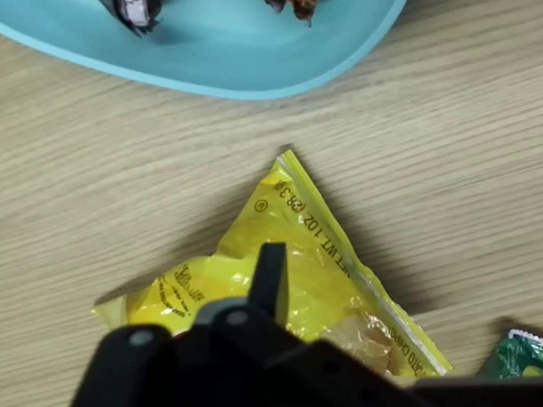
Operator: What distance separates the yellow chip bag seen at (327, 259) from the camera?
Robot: 24.3 centimeters
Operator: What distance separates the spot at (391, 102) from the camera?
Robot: 23.6 centimeters
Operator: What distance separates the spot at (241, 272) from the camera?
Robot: 24.1 centimeters
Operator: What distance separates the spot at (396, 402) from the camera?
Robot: 8.1 centimeters
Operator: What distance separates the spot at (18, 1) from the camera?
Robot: 21.3 centimeters
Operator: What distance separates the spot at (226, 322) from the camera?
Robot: 11.5 centimeters
